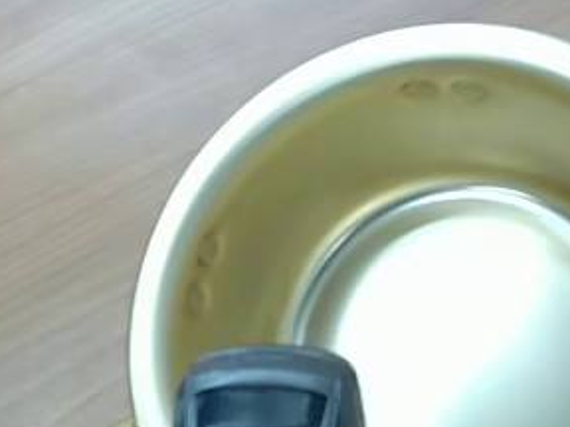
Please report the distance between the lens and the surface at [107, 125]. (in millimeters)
341 millimeters
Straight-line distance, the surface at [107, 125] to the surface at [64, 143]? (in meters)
0.022 meters
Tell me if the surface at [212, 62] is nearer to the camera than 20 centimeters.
no
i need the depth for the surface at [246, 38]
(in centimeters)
32.9 centimeters
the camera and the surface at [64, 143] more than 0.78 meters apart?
no
